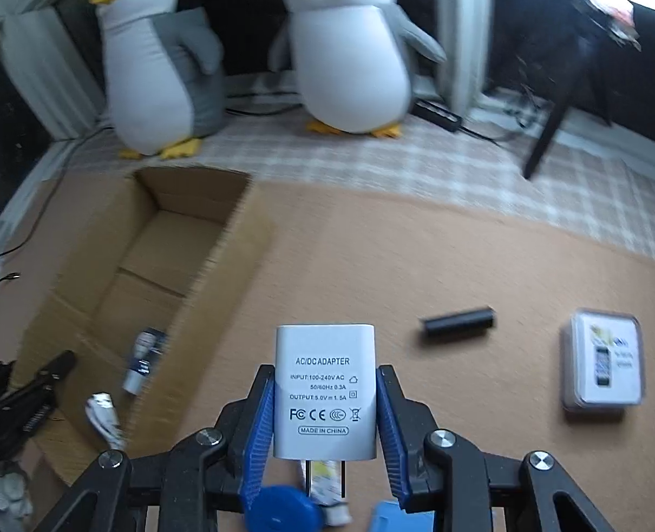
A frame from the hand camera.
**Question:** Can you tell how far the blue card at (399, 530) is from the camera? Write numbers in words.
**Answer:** Fifteen centimetres

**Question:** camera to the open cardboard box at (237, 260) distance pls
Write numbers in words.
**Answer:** Twenty-three centimetres

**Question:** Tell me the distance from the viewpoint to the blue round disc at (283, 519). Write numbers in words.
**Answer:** Sixteen centimetres

